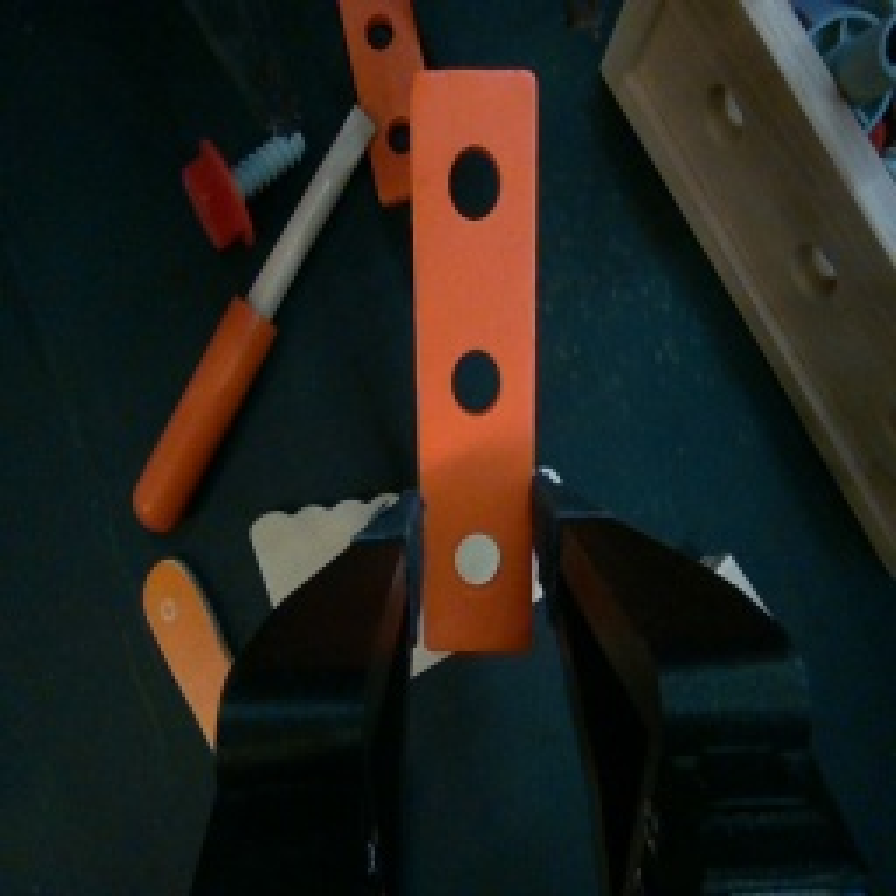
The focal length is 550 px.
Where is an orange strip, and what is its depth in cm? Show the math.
Location: (474, 281)
Edge pixels: (418, 360), (533, 360)
Span in pixels = 533 - 418 = 115 px
True span ≈ 2.8 cm
Distance = focal length · true span / span in pixels = 550 · 2.8 / 115 = 13.4 cm
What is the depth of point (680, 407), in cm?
22.5
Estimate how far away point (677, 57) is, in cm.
19.4
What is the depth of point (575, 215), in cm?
23.2
